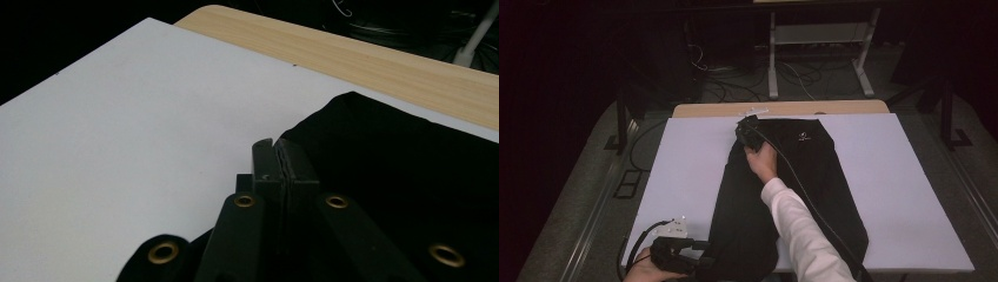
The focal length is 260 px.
Input: Is the distance from the camera to point (225,131) greater than the distance to point (450,61)? Return a boolean.
Output: False
Input: What is the distance between the camera and point (432,121)? Tell me briefly.
Output: About 6.7 inches.
Input: For point (438,37) and point (314,76), which is farther from the camera? Tell me briefly.
Output: My answer is point (438,37).
Input: What is the direct line distance between point (225,131) and point (127,175)? Tell me briefly.
Output: About 2.9 inches apart.
Input: Check whether the distance from the camera to point (205,41) exceeds 7 inches. Return a boolean.
Output: True
Input: Find the distance between point (127,175) and the camera. Tell me briefly.
Output: Roughly 6.7 inches.
